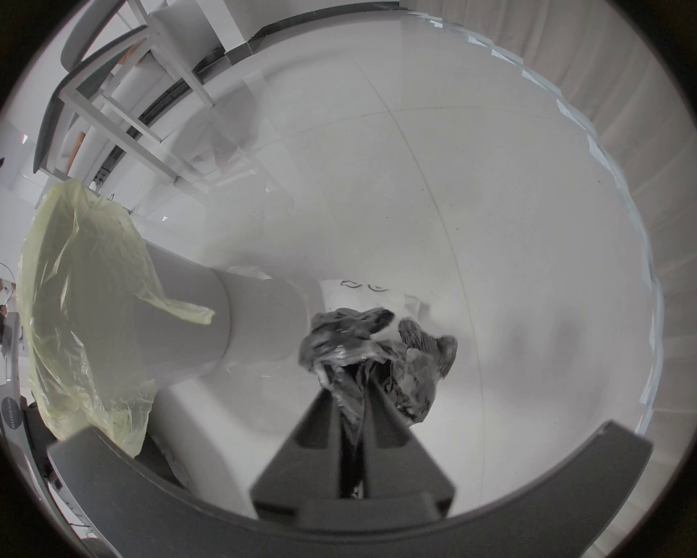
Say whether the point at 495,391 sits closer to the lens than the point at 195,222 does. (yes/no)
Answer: yes
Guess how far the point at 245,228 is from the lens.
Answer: It's roughly 10.6 inches from the lens.
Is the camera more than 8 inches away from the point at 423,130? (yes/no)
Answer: yes
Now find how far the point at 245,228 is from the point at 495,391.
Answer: That's roughly 16.5 inches.
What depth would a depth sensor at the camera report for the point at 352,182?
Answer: It's roughly 9.9 inches from the lens.
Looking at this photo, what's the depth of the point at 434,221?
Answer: 8.8 inches or so.
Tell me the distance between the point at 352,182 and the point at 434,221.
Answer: I'd say 5.0 inches.
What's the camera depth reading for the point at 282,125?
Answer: Roughly 12.3 inches.
